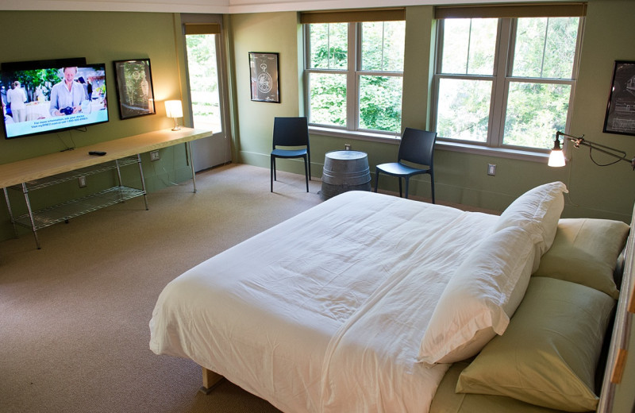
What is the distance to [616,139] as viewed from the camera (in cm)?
458

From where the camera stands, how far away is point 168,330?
104 inches

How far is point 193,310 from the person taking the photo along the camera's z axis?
257cm

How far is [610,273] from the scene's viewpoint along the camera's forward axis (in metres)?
2.39

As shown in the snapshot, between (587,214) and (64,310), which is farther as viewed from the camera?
(587,214)

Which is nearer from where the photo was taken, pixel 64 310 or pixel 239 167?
pixel 64 310

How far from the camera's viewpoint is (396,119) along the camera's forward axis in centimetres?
589

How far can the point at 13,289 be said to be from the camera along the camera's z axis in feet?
12.9

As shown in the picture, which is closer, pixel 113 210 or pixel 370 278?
pixel 370 278

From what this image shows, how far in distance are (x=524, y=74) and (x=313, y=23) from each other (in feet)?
8.26

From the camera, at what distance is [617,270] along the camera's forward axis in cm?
255

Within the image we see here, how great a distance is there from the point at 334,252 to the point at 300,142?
333 centimetres

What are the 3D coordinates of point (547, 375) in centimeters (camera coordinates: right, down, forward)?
(80, 59, 175)

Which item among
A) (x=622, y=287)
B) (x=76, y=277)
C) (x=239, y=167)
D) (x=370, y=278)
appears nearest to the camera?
(x=622, y=287)

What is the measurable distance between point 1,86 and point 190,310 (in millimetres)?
3249

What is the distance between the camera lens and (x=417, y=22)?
209 inches

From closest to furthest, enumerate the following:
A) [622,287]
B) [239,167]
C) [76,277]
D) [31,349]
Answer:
[622,287] < [31,349] < [76,277] < [239,167]

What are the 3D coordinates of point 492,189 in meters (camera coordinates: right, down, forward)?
(1.85, -0.18, 5.34)

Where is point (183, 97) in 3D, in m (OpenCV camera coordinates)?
(-1.67, -1.36, 6.30)

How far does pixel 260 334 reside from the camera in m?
2.34

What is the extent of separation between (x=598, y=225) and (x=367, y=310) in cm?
145

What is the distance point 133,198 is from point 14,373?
3.08m

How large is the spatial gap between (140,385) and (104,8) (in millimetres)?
4013
